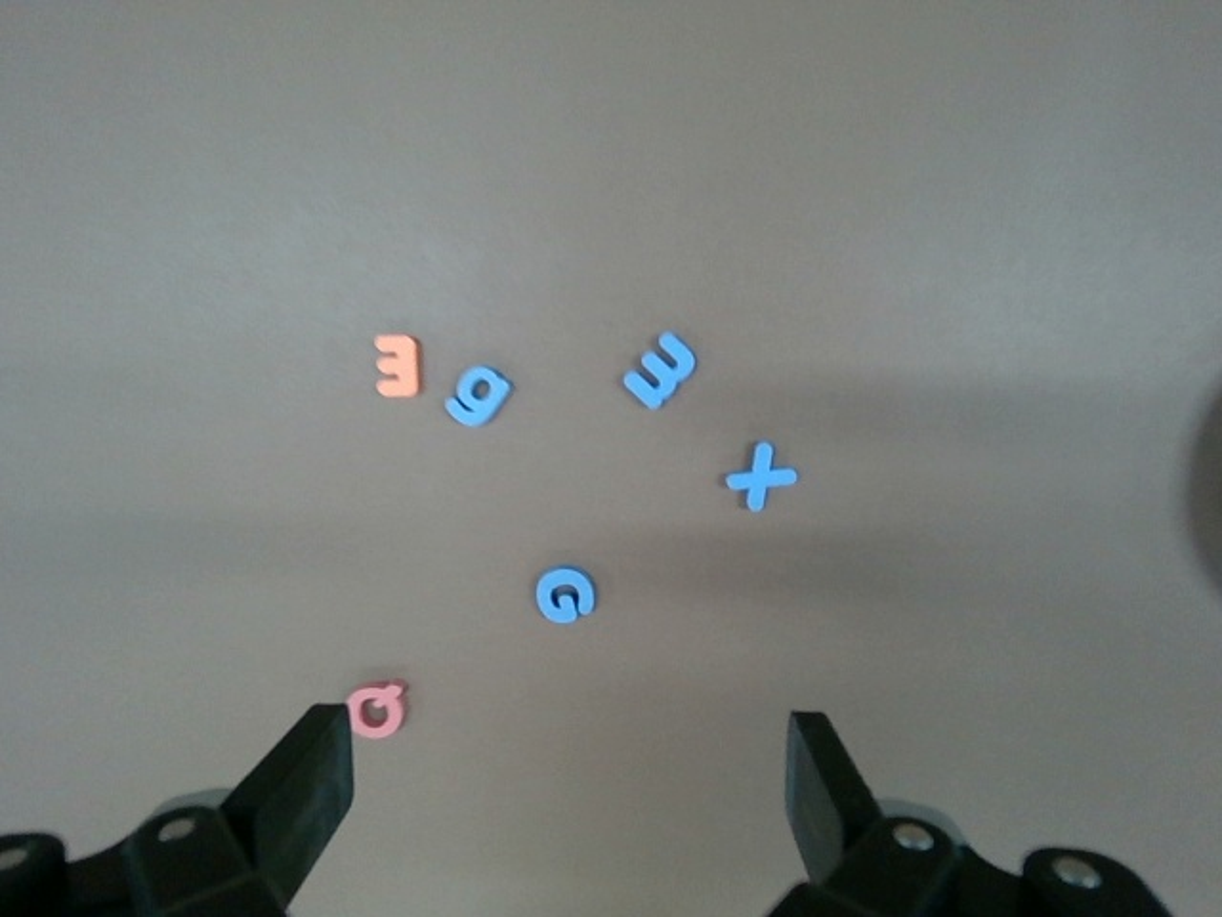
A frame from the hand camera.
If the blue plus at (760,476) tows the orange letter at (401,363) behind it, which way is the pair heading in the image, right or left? Right.
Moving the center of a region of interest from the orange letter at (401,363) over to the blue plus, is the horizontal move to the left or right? Right.
